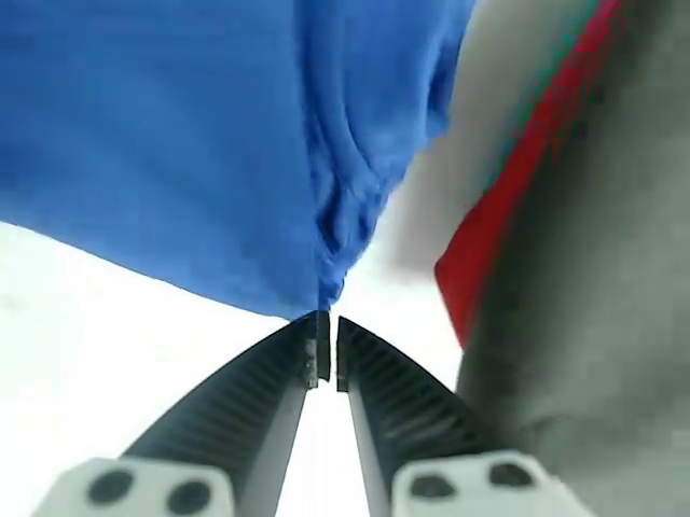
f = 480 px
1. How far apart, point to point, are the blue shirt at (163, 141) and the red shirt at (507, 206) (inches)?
3.5 in.
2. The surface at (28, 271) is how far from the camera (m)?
0.151 m.
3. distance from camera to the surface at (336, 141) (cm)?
12.3 cm.
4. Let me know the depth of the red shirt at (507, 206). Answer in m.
0.109 m.
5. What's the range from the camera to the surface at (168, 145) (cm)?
12.9 cm.
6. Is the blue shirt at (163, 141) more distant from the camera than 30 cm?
Nope.
